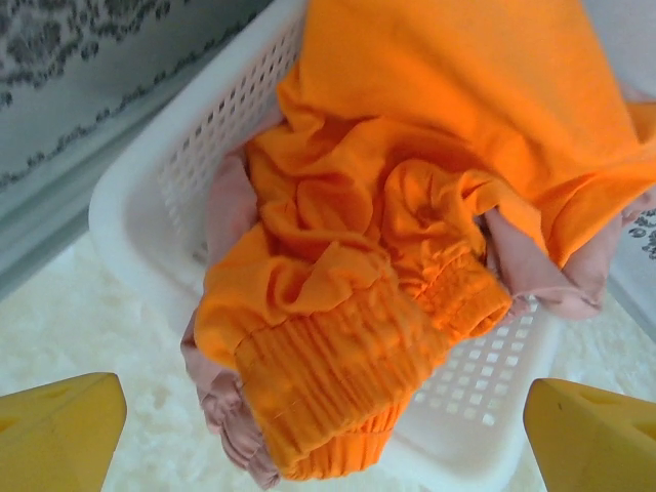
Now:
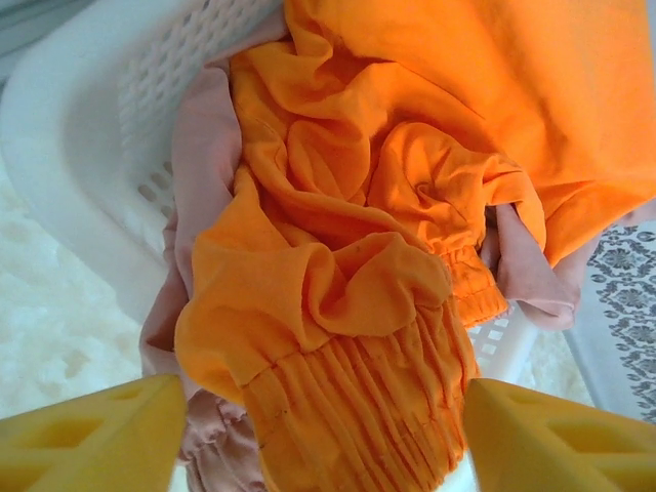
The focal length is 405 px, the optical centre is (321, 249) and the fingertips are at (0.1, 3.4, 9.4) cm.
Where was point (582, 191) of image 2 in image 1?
[585, 185]
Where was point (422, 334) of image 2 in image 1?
[360, 309]
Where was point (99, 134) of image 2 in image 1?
[154, 219]
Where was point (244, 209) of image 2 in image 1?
[244, 247]
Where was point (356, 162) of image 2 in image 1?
[357, 203]
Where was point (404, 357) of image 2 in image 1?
[346, 325]
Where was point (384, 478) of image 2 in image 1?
[325, 399]
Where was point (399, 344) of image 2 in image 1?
[342, 317]
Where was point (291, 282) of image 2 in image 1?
[260, 283]
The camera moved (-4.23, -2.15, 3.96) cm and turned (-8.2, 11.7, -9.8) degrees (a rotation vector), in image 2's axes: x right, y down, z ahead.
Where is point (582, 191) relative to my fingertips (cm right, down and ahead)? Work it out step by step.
In image 1: (585, 185)
Lens distortion: small
With the camera's turn undone = (585, 185) rotated by (8.2, -11.7, 9.8) degrees = (495, 170)
Shift in x = 495 - 582 = -87 px
Pixels from centre = 495 - 321 = 174 px
Depth = (focal length · move right - pixels from centre · move ahead) / shift = (405 · (-4.23) - 174 · 3.96) / (-87) = (-1713.15 - 689.04) / (-87) = -2402.19 / (-87) = 27.6 cm
Right of the camera ≈ 18.1 cm
Down from the camera ≈ -4.0 cm
Offset = (right, down, depth) - fingertips = (18.1, -4.0, 27.6) - (0.1, 3.4, 9.4) = (18.0, -7.4, 18.2) cm
Between the fingers? no
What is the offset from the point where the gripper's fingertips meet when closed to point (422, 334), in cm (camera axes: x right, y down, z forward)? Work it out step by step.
In image 1: (360, 309)
Lens distortion: small
With the camera's turn undone = (360, 309) rotated by (8.2, -11.7, 9.8) degrees = (272, 249)
Shift in x = 272 - 422 = -150 px
Pixels from centre = 272 - 321 = -49 px
Depth = (focal length · move right - pixels from centre · move ahead) / shift = (405 · (-4.23) - (-49) · 3.96) / (-150) = (-1713.15 - (-194.04)) / (-150) = -1519.11 / (-150) = 10.1 cm
Right of the camera = (x - centre x) · depth / focal length = (422 - 321) · 10.1 / 405 = 2.5 cm
Down from the camera = (y - centre y) · depth / focal length = (334 - 249) · 10.1 / 405 = 2.1 cm
Offset = (right, down, depth) - fingertips = (2.5, 2.1, 10.1) - (0.1, 3.4, 9.4) = (2.4, -1.3, 0.7) cm
Between the fingers? maybe
